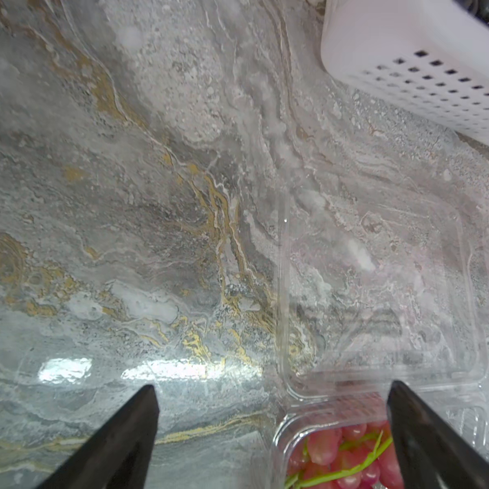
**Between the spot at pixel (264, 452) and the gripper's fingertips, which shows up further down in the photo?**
the spot at pixel (264, 452)

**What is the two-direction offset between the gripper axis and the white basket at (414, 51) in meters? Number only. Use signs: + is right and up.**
[0.066, 0.104]

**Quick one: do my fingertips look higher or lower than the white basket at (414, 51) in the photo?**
lower

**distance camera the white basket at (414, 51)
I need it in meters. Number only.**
0.129

